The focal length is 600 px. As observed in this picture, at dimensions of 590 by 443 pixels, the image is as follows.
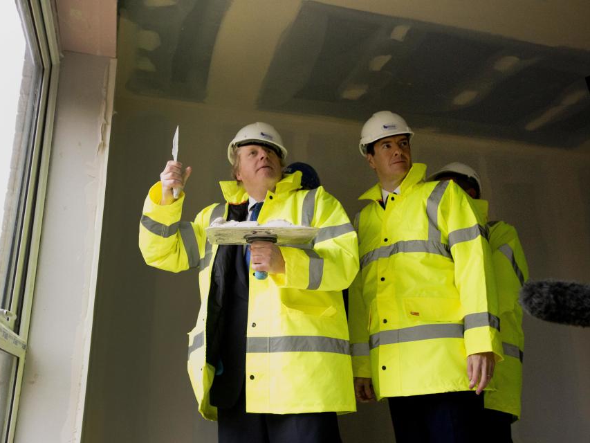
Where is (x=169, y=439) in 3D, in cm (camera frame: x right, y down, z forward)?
(-61, 106, 290)

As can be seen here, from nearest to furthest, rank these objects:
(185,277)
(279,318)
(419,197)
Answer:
(279,318) → (419,197) → (185,277)

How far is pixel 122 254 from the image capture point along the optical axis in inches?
124

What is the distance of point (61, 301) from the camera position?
2229mm

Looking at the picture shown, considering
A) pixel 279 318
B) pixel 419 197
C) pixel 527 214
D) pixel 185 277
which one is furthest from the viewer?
pixel 527 214

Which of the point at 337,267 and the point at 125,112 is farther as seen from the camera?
the point at 125,112

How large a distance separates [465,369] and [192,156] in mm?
2008

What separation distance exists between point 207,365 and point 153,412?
1.05 m

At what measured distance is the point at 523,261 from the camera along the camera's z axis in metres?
2.75

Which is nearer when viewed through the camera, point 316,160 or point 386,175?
point 386,175

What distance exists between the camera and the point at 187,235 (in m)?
2.38

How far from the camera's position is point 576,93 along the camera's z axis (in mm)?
3622

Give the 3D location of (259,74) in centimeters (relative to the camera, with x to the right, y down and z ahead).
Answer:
(-20, -82, 334)

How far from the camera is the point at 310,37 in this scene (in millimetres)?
3050

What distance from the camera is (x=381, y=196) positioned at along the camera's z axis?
8.47 feet

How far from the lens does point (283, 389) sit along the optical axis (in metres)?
1.91

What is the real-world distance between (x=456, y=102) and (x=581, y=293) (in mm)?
3286

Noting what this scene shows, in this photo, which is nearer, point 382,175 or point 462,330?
point 462,330

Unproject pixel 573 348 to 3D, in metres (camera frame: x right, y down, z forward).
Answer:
(1.76, 0.80, 3.76)

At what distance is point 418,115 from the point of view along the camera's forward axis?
3798 mm

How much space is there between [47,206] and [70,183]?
0.13m

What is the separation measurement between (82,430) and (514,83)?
293 cm

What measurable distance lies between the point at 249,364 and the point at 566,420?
2491mm
